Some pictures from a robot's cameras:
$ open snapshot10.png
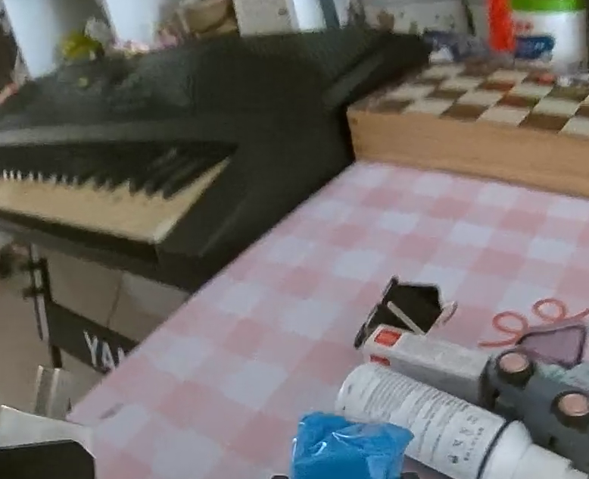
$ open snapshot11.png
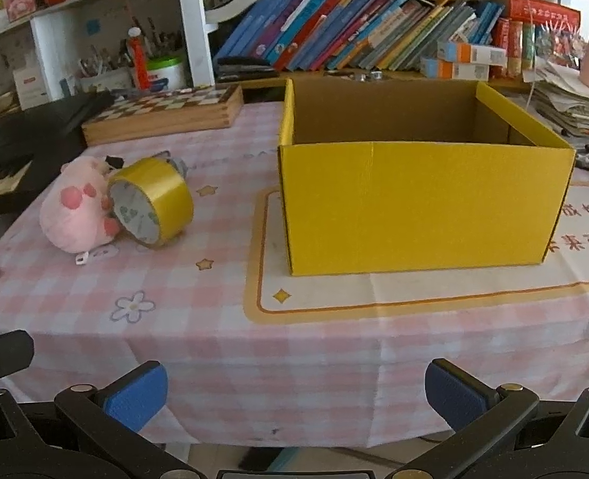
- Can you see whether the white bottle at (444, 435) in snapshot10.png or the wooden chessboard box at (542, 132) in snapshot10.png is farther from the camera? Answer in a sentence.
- Out of the white bottle at (444, 435) in snapshot10.png and the wooden chessboard box at (542, 132) in snapshot10.png, the one further from the camera is the wooden chessboard box.
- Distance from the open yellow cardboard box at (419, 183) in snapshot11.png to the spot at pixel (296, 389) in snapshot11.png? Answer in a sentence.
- As the crow flies, the spot at pixel (296, 389) in snapshot11.png to the open yellow cardboard box at (419, 183) in snapshot11.png is 0.190 m.
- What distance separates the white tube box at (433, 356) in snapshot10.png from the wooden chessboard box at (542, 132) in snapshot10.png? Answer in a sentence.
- The direct distance between the white tube box at (433, 356) in snapshot10.png and the wooden chessboard box at (542, 132) in snapshot10.png works out to 0.206 m.
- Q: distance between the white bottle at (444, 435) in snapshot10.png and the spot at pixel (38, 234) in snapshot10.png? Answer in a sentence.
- Going straight from the white bottle at (444, 435) in snapshot10.png to the spot at pixel (38, 234) in snapshot10.png covers 0.507 m.
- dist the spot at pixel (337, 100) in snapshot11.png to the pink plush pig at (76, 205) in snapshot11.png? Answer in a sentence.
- The pink plush pig at (76, 205) in snapshot11.png lies at a distance from the spot at pixel (337, 100) in snapshot11.png of about 0.306 m.
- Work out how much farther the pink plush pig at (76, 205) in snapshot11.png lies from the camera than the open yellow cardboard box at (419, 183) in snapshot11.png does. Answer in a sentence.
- Seen from the camera, the pink plush pig at (76, 205) in snapshot11.png lies further off than the open yellow cardboard box at (419, 183) in snapshot11.png by about 0.063 m.
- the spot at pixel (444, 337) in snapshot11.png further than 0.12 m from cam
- Yes.
